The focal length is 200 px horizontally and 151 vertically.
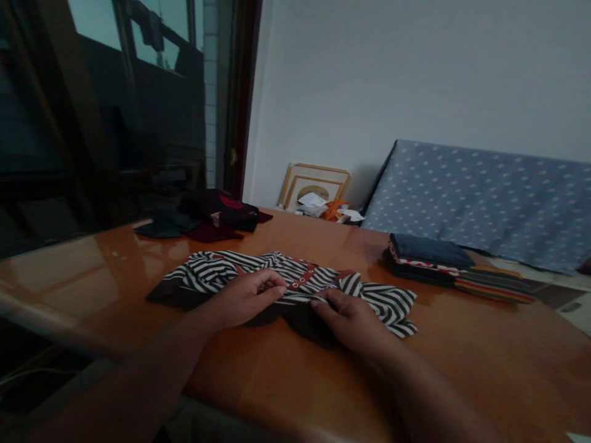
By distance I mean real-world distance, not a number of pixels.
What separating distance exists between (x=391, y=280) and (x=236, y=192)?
50.81 inches

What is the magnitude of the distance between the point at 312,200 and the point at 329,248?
0.927 metres

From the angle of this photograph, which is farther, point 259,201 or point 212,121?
point 259,201

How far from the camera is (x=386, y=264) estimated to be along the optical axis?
615mm

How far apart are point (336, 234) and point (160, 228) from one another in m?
0.600

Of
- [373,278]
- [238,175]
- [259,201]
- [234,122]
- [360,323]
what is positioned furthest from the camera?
[259,201]

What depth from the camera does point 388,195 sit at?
1310 millimetres

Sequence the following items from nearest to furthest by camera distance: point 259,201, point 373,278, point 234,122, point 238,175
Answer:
point 373,278, point 234,122, point 238,175, point 259,201

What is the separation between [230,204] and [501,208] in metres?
1.532

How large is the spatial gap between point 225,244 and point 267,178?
1214 millimetres

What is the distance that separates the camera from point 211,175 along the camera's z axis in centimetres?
150.7

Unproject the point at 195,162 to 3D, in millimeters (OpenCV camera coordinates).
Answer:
(-998, -773, 1919)

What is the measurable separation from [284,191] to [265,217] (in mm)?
892

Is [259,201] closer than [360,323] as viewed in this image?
No

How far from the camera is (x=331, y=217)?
1.353 m

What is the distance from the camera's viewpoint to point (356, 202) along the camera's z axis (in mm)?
1487

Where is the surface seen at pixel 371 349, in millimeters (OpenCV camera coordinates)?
(96, 214, 246)

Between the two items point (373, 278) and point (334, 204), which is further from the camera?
point (334, 204)

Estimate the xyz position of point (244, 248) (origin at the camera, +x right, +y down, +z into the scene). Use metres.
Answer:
(-0.151, 0.103, 0.559)

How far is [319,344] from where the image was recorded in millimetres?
293

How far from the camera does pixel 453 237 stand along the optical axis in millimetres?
1369

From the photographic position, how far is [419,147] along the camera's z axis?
1158 millimetres

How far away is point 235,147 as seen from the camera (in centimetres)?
131.7
